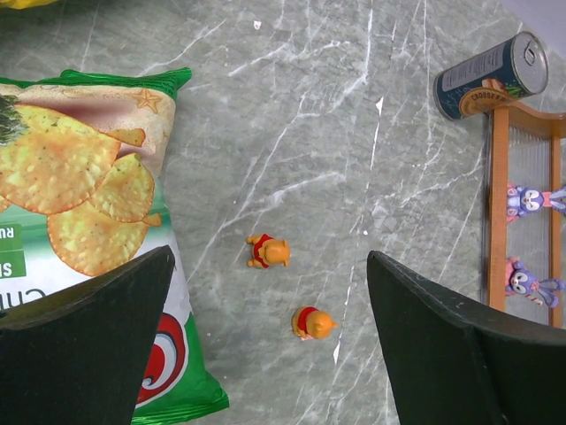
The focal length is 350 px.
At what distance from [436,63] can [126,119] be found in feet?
1.460

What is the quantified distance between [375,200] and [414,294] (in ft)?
1.105

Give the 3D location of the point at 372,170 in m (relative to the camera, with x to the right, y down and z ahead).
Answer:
(0.111, -0.054, 0.421)

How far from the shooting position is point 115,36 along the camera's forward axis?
0.298m

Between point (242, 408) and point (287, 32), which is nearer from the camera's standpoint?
point (242, 408)

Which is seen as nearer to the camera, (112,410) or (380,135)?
(112,410)

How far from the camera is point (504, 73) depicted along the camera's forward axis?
1.302ft

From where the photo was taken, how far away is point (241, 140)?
345 millimetres

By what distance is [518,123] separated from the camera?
54.4cm

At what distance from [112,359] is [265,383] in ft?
0.901

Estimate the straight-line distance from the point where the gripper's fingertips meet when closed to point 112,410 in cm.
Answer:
7.7

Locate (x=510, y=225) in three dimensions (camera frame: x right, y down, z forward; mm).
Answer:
(362, 17, 542)

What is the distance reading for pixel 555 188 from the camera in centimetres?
58.7

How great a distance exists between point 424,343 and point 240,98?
30.9cm

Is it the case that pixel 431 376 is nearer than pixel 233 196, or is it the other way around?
pixel 431 376

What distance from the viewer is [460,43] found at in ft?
1.691

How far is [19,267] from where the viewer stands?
7.54 inches

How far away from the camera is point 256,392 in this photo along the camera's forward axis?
0.336 m

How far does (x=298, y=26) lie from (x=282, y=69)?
0.059 m

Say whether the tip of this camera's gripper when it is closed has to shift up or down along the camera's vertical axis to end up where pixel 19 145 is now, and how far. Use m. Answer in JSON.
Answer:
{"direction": "up", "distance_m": 0.057}

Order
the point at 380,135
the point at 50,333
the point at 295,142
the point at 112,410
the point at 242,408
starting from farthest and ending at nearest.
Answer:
the point at 380,135 > the point at 295,142 > the point at 242,408 > the point at 112,410 > the point at 50,333

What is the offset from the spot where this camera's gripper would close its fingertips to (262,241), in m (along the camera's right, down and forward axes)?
(-0.012, 0.007, 0.174)

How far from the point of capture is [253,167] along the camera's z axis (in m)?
0.349

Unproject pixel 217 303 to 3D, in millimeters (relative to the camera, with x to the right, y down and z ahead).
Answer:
(-61, 83, 324)

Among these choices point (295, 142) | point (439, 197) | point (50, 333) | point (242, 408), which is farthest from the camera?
point (439, 197)

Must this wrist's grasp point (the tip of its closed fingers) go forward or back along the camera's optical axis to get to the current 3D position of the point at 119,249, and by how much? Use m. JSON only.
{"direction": "forward", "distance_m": 0.059}

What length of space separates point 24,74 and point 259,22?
0.222 m
